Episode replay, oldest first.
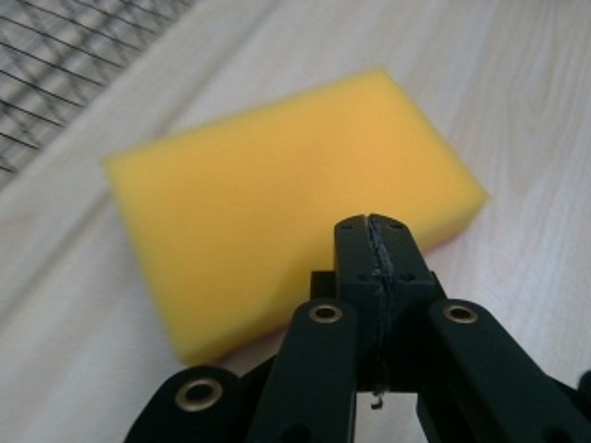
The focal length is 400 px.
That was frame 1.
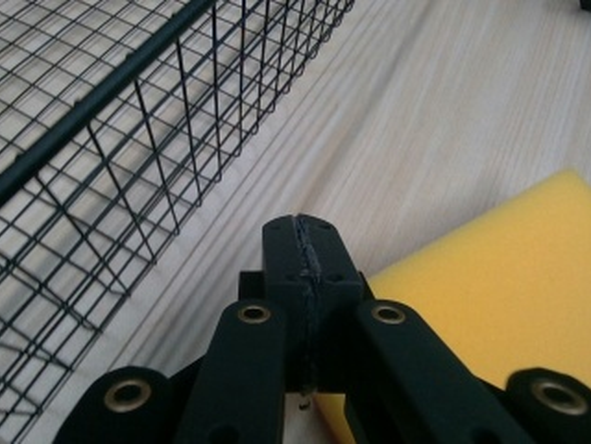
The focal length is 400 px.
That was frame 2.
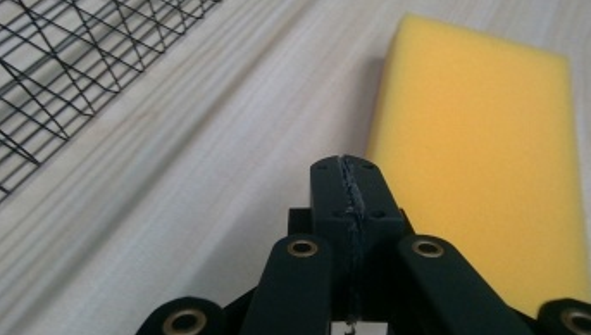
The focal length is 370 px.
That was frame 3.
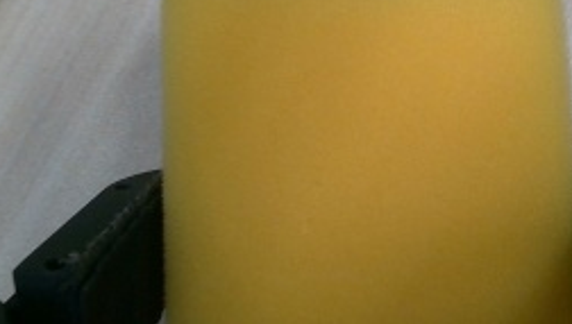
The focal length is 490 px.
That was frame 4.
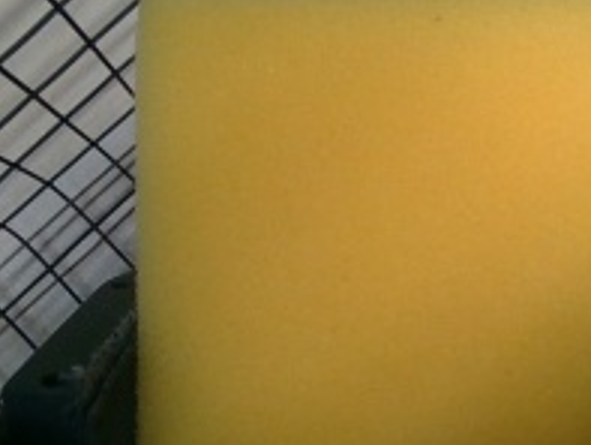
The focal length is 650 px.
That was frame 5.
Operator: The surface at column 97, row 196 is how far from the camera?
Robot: 14.6 cm
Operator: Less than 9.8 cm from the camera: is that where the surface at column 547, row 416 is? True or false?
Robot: true
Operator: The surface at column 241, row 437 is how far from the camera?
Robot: 7.4 cm
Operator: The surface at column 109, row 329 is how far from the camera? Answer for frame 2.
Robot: 12.2 cm
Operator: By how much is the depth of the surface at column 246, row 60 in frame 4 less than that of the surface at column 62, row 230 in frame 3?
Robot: 5.3 cm
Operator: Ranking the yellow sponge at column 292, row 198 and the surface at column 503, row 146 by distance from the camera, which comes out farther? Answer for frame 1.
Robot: the surface at column 503, row 146
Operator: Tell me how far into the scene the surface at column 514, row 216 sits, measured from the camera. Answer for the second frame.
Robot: 14.1 cm
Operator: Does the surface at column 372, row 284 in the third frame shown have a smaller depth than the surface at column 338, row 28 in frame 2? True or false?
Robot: true
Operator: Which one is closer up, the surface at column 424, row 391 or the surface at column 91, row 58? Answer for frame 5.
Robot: the surface at column 424, row 391
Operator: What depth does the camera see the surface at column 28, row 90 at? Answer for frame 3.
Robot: 14.4 cm
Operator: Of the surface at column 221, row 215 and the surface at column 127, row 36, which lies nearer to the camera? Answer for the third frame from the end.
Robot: the surface at column 221, row 215
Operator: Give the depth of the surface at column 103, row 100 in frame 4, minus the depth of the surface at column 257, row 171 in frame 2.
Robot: -4.3 cm
